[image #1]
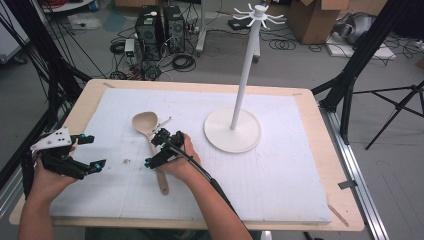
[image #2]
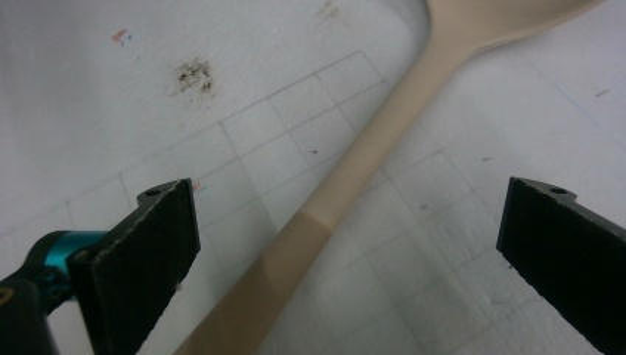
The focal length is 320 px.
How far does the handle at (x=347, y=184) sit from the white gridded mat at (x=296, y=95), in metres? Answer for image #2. 0.051 m
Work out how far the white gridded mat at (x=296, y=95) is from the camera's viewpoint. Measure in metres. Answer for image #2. 0.142 m
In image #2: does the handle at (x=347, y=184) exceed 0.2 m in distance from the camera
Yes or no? no
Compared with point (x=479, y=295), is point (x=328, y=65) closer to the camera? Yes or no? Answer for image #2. no
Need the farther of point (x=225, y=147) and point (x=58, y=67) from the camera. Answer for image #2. point (x=58, y=67)
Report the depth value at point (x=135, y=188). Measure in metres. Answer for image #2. 0.133 m
